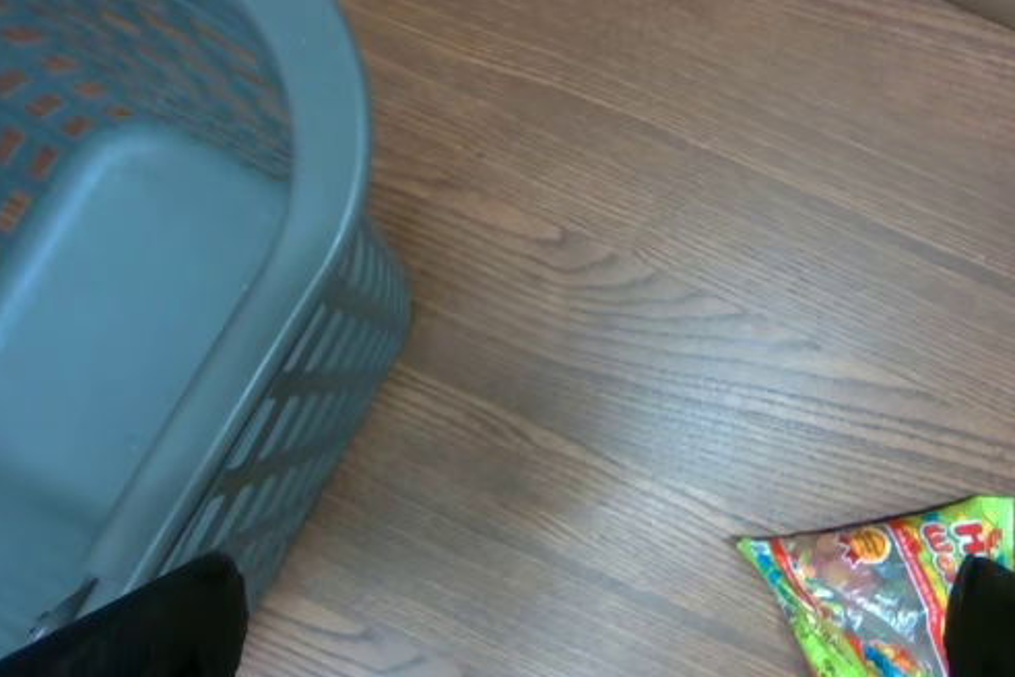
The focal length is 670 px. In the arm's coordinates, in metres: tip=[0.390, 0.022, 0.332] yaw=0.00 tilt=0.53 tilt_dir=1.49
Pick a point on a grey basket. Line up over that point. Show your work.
Grey basket: at (166, 294)
Spot straight below the gripper: (563, 450)
Offset right in the image ≈ -0.260 m
Offset up in the image ≈ 0.098 m
Image right, in the arm's axes = (cos(yaw), sin(yaw)) = (cos(0.00), sin(0.00)) = (1.000, 0.000)
Image up, in the arm's axes = (-sin(yaw), cos(yaw)) = (0.000, 1.000)
Move = offset right · image right + offset up · image up = -0.260 · (1.000, 0.000) + 0.098 · (0.000, 1.000) = (-0.260, 0.098) m
Target = tip + move = (0.390, 0.022) + (-0.260, 0.098) = (0.130, 0.120) m
Length of the move = √((-0.260)² + 0.098²) = 0.278 m
Lined up already (within 0.02 m)? 0.278 ≥ 0.02, so no
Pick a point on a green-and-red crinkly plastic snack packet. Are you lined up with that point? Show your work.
Green-and-red crinkly plastic snack packet: at (859, 578)
Spot straight below the gripper: (563, 450)
Offset right in the image ≈ 0.191 m
Offset up in the image ≈ -0.080 m
Image right, in the arm's axes = (cos(yaw), sin(yaw)) = (cos(0.00), sin(0.00)) = (1.000, 0.000)
Image up, in the arm's axes = (-sin(yaw), cos(yaw)) = (0.000, 1.000)
Move = offset right · image right + offset up · image up = 0.191 · (1.000, 0.000) + (-0.080) · (0.000, 1.000) = (0.191, -0.080) m
Target = tip + move = (0.390, 0.022) + (0.191, -0.080) = (0.581, -0.058) m
Length of the move = √(0.191² + (-0.080)²) = 0.207 m
Lined up (within 0.02 m)? 0.207 ≥ 0.02, so no
